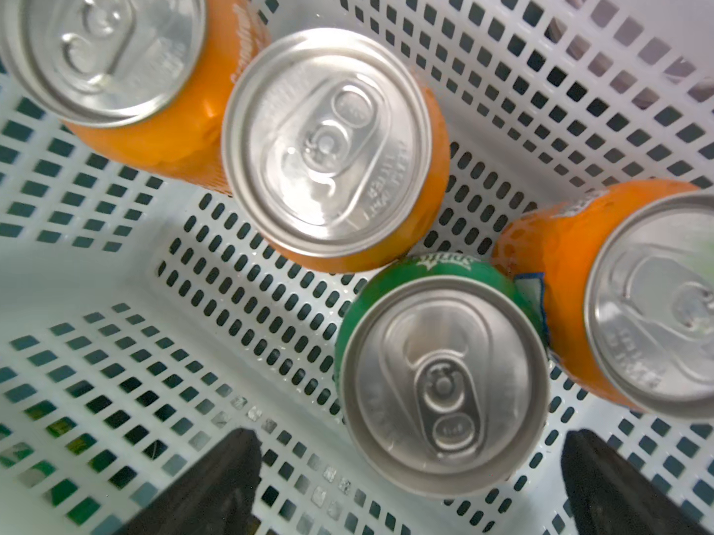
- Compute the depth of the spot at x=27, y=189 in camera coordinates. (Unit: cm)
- 16.0 cm
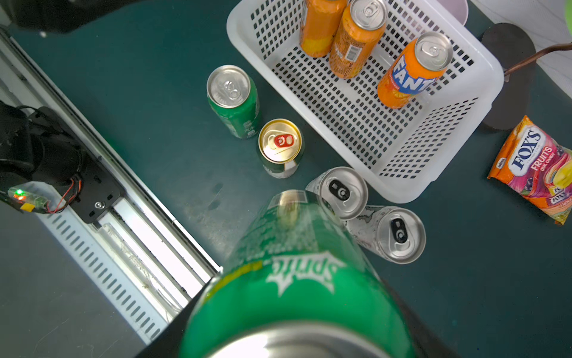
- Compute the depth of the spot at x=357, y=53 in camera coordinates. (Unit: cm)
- 31.4 cm
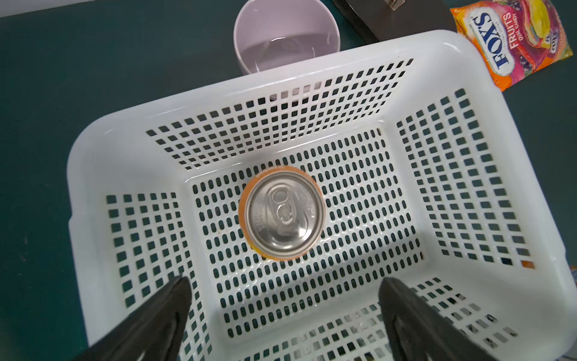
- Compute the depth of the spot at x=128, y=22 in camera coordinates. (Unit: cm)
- 26.5 cm
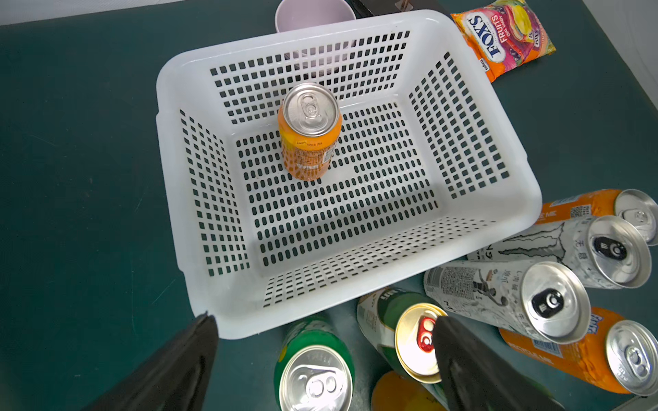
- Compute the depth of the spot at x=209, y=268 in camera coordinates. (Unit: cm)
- 20.3 cm
